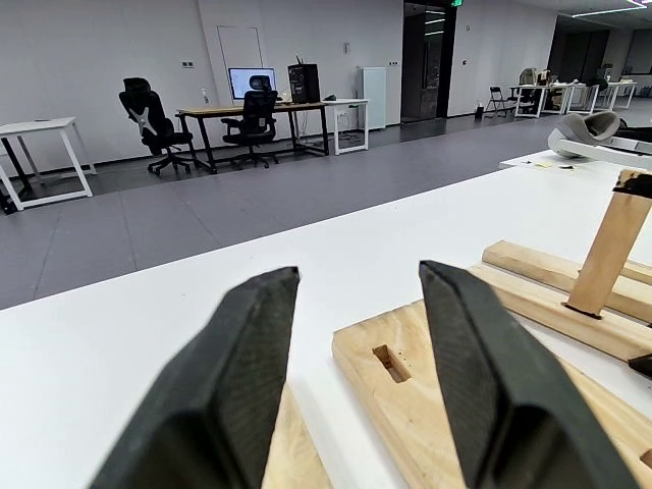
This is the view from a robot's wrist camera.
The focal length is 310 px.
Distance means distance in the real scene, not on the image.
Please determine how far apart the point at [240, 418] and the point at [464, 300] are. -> 2.1 inches
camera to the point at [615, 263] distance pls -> 9.5 inches
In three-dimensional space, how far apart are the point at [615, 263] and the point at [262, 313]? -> 11.4 inches
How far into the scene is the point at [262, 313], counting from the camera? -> 2.8 inches
